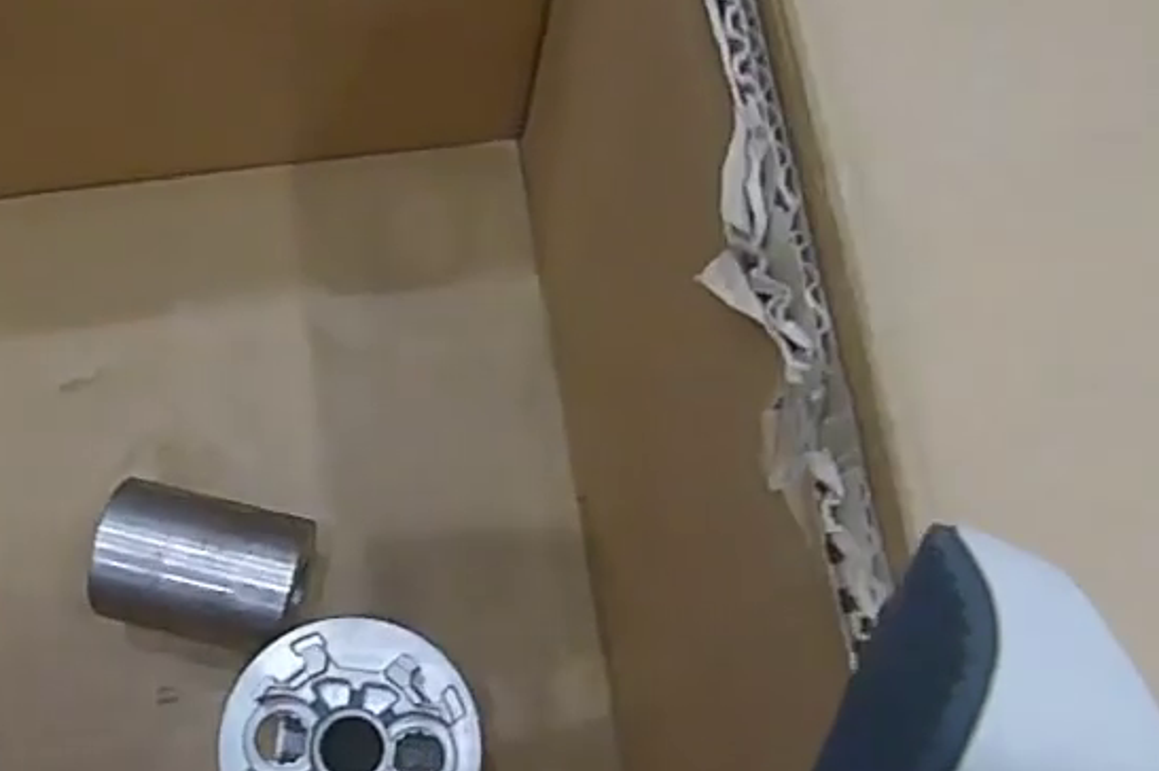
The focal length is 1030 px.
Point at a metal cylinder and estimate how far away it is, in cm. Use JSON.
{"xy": [176, 558], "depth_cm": 25.0}
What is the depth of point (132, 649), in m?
0.276
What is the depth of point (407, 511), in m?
0.283
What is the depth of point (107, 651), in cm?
27.6
